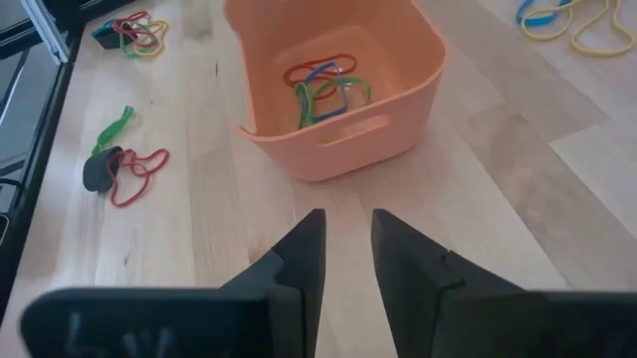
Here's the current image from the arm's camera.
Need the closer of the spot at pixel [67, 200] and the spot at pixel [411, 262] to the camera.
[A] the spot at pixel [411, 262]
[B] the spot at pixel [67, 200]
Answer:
A
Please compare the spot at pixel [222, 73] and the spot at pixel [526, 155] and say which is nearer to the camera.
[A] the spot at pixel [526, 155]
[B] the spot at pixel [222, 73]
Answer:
A
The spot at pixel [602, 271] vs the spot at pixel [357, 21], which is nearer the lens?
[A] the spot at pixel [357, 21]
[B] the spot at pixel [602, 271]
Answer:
B
